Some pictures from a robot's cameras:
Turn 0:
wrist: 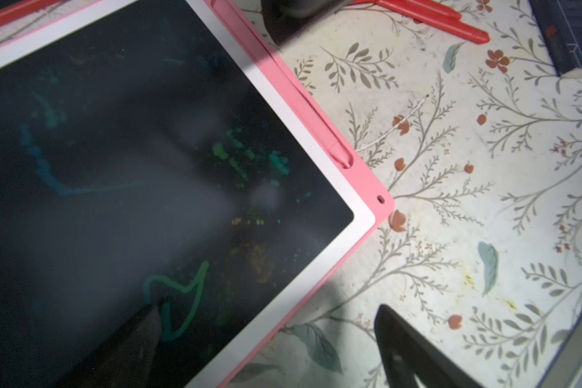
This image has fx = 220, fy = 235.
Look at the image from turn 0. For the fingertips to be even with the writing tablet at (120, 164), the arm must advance 1.5 inches.
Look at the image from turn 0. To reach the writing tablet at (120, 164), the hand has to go left.
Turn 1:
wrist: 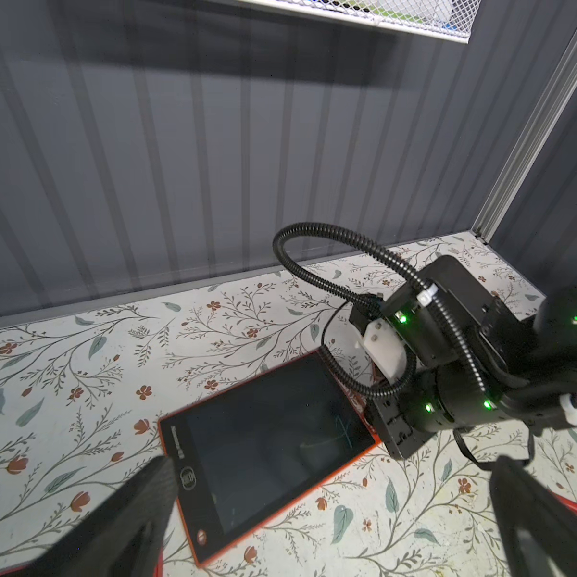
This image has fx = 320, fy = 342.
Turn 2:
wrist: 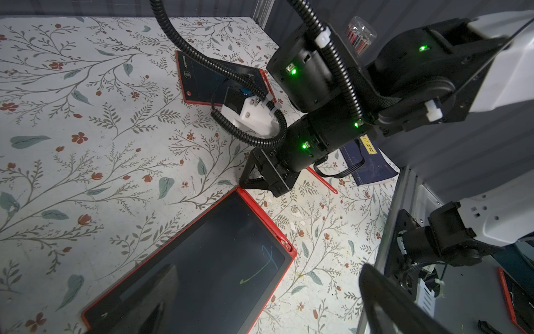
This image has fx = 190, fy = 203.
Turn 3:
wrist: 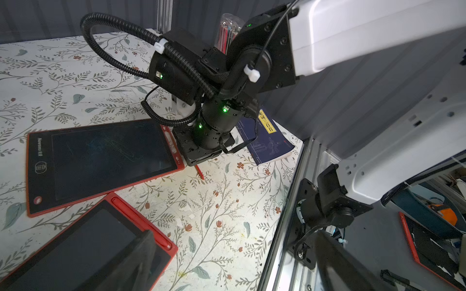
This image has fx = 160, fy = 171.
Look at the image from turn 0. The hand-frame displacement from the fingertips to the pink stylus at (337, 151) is 1.6 inches right, 1.9 inches up and 2.3 inches forward.
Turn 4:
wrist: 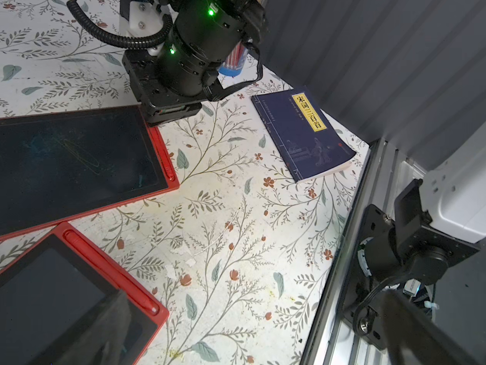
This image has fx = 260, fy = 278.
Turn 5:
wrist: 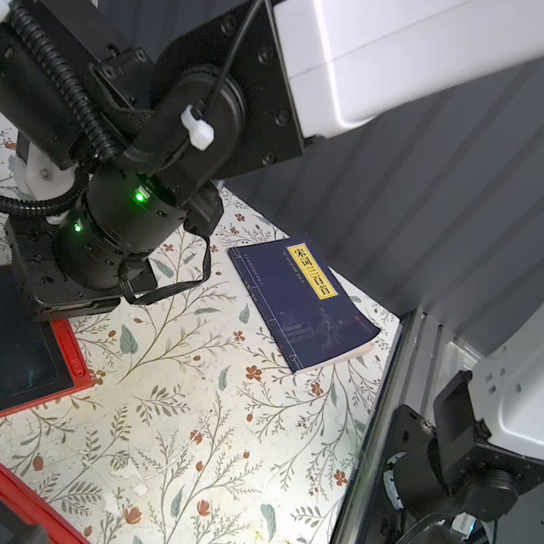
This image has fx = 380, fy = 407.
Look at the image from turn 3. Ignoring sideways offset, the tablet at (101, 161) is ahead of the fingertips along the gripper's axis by 7.4 inches.
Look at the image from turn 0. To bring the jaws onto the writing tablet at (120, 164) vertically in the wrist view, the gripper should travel 2.0 inches up.
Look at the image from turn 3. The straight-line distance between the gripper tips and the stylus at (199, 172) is 10.6 inches.
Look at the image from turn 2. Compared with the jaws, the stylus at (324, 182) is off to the right.
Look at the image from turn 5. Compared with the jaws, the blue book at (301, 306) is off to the right.
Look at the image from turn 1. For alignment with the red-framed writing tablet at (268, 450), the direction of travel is left.
